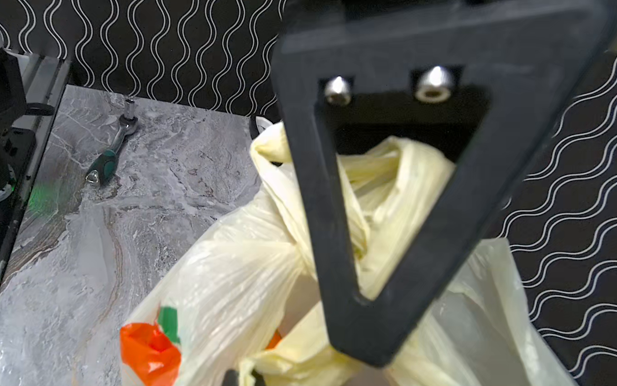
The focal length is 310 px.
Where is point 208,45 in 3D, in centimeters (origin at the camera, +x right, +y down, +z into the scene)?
(-18.8, -25.4, 55.9)

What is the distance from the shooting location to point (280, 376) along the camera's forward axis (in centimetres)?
9.1

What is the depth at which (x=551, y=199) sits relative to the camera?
0.599 meters

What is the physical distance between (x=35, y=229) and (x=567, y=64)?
393 millimetres

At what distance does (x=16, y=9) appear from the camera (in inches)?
15.92

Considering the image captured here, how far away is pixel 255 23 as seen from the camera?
568mm

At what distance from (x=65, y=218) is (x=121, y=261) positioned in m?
0.082

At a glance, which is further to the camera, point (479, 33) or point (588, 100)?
point (588, 100)

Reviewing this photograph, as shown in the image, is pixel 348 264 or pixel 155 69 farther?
pixel 155 69

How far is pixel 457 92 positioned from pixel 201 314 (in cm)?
9.3

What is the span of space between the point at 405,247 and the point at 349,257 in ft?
0.048

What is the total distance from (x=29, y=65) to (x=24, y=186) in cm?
25.7

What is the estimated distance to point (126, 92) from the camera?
553mm

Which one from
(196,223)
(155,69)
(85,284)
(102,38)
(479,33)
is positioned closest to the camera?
(479,33)

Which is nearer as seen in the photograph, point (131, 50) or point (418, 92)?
point (418, 92)

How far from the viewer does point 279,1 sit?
0.560 meters

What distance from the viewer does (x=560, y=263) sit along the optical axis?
0.577 m

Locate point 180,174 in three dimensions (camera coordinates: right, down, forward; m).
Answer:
(-0.188, -0.026, 0.422)

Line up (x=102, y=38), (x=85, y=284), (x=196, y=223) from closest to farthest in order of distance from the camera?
(x=85, y=284)
(x=196, y=223)
(x=102, y=38)

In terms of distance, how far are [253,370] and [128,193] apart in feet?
1.152

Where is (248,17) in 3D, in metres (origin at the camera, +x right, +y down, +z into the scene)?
(-0.112, -0.291, 0.557)

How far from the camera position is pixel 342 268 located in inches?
3.28

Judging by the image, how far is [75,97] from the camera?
1.406 ft
